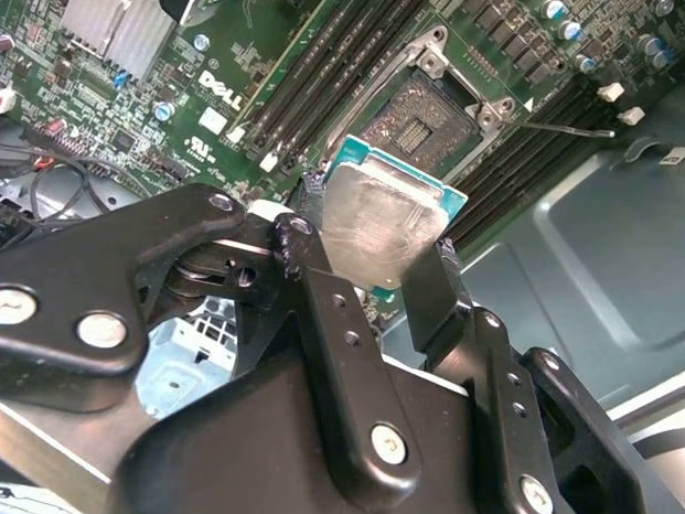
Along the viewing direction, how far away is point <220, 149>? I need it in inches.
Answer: roughly 10.4 inches
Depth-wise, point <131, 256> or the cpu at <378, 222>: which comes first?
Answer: point <131, 256>
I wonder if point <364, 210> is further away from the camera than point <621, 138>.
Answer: no
